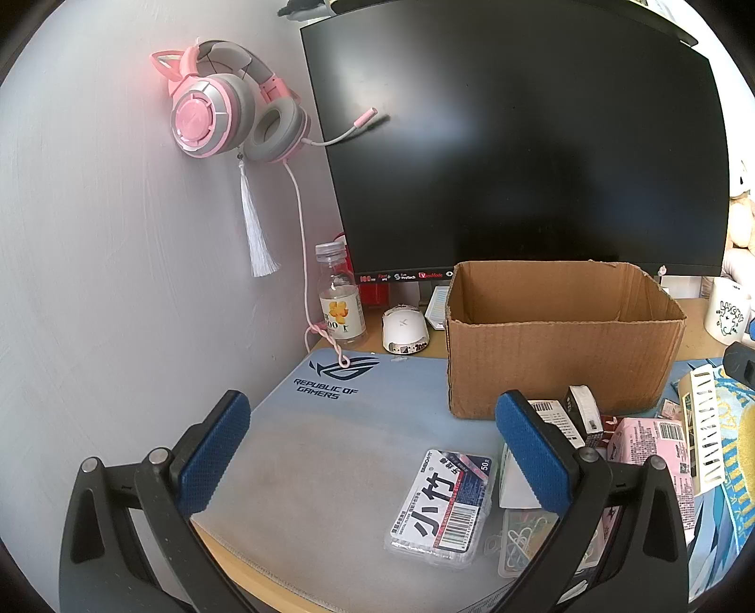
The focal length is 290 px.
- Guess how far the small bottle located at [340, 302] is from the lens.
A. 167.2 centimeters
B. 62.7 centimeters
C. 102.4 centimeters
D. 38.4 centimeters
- D.
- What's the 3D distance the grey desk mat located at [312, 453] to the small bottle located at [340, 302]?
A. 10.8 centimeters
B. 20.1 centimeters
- B.
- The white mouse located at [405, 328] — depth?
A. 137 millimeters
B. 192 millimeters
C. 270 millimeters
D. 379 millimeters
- D.
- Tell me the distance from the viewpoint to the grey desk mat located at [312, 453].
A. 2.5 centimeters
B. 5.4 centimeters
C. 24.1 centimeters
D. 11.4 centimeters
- C.
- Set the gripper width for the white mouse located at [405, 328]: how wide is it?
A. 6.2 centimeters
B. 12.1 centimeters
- A.
